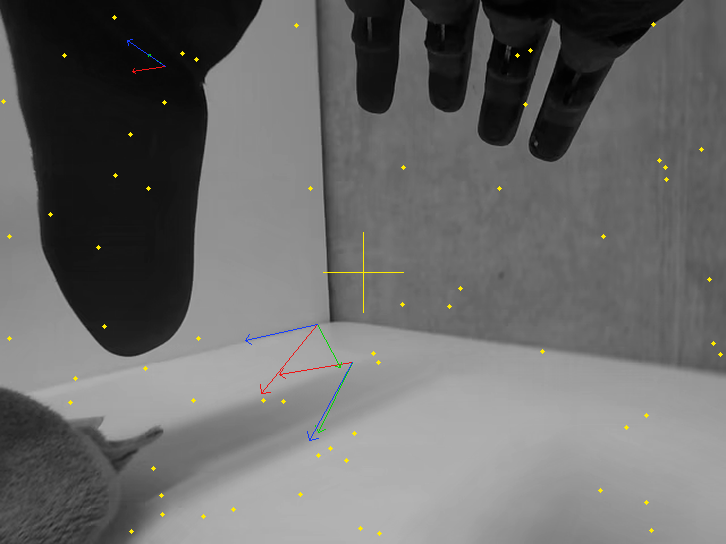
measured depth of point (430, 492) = 27.9 cm.
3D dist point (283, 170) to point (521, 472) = 63.5 cm.
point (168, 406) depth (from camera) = 45.7 cm.
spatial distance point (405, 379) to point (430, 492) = 23.8 cm.
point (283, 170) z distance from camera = 79.6 cm.
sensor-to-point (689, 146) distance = 48.3 cm.
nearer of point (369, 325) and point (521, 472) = Point (521, 472).
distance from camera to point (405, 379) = 51.6 cm.
